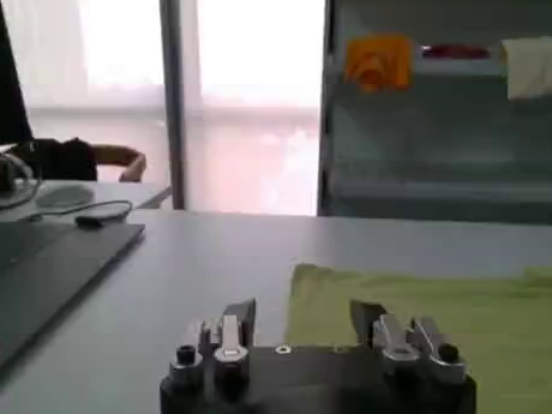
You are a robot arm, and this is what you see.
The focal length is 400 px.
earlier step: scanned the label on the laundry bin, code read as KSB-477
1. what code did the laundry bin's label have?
it was KSB-477
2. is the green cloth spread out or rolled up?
it's spread out mostly flat on the table.
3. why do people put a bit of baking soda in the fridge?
it helps soak up bad smells.
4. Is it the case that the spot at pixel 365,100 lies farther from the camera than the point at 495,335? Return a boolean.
True
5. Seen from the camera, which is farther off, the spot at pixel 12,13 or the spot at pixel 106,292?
The spot at pixel 12,13.
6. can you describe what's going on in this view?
a gripper is pointed over a pale table with a yellowish-green cloth on the right and a dark flat panel on the left. behind it are bright windows and a grey shelf unit with an orange cloth, something red and a cream cloth on it.
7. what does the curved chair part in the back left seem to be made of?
it looks like it's made of wood.
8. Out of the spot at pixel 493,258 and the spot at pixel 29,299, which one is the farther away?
The spot at pixel 493,258.
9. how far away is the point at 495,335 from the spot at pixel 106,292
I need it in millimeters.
394 mm.
